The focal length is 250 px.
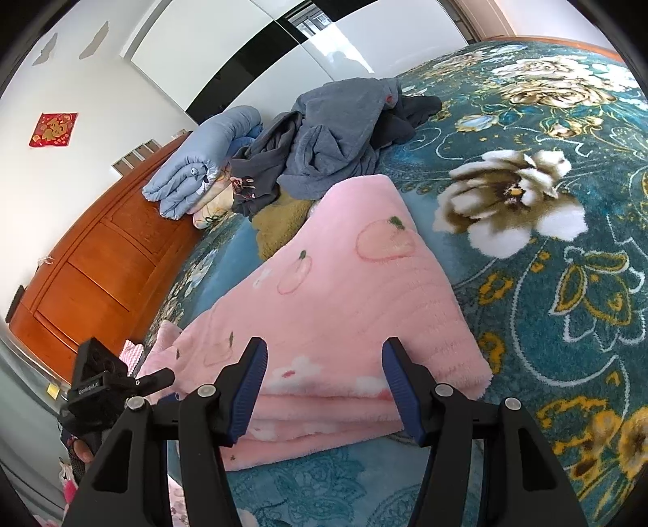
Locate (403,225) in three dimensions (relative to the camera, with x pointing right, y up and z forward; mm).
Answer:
(55, 37, 163)

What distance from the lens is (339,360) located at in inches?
5.18

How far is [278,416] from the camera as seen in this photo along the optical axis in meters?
0.136

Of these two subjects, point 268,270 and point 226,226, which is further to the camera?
point 226,226

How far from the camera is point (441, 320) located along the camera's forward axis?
0.359 ft

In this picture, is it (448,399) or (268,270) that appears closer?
(448,399)

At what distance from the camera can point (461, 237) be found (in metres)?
0.181

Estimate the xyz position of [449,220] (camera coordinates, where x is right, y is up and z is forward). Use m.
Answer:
(0.114, 0.053, 0.200)

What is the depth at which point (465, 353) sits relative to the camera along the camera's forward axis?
9.4 cm

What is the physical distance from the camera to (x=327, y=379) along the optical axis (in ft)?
0.413

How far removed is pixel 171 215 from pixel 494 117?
1.319 meters

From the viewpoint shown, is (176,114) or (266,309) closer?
(266,309)

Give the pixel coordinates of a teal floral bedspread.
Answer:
(547,243)

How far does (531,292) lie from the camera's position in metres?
0.116

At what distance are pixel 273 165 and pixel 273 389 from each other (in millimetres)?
390

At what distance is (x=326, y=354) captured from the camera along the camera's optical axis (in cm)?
14.0

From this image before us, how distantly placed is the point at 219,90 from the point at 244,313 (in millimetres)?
2034

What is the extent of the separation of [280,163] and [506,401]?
1.499ft
